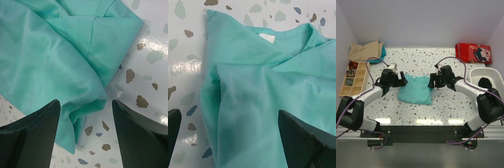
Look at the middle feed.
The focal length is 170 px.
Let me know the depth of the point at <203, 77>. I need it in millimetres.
204 mm

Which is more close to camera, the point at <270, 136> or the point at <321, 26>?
the point at <270, 136>

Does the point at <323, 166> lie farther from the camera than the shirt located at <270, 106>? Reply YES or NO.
NO

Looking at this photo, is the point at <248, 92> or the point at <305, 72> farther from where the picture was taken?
the point at <305, 72>

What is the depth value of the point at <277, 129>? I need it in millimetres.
212 mm

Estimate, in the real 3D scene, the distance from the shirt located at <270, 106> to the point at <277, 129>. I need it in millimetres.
32 mm

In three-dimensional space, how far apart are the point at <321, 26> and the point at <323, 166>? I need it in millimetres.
280 mm

